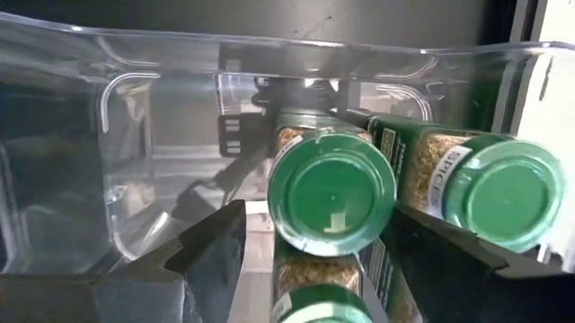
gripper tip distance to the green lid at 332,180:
0.8 in
